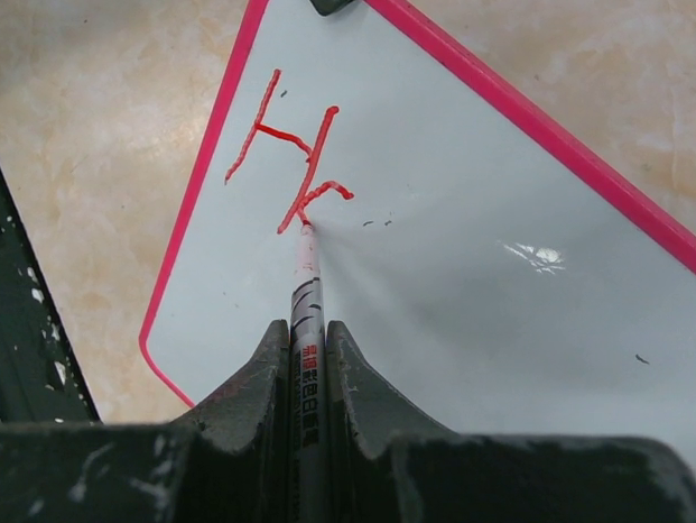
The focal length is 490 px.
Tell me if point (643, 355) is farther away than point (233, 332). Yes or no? no
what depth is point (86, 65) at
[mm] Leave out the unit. 367
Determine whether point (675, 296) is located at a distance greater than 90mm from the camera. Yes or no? yes
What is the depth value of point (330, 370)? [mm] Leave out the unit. 104
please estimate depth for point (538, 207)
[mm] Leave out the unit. 141
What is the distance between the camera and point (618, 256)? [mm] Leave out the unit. 138
